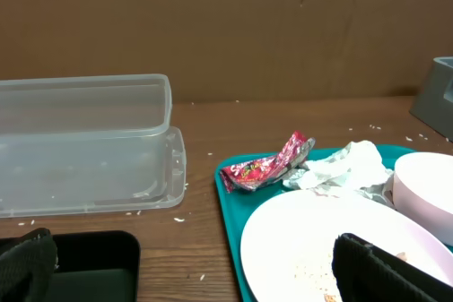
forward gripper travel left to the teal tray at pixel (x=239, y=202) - 211 millimetres
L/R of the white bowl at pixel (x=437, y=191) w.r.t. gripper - right
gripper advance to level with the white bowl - 217 millimetres
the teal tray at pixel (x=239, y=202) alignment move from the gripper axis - right 53 millimetres / down 146 millimetres
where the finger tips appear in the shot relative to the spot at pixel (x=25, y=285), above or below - above
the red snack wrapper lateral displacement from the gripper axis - right 68 millimetres
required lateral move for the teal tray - right
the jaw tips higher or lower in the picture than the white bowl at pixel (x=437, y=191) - lower
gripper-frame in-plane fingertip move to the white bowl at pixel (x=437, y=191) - right 293 millimetres / down 135 millimetres
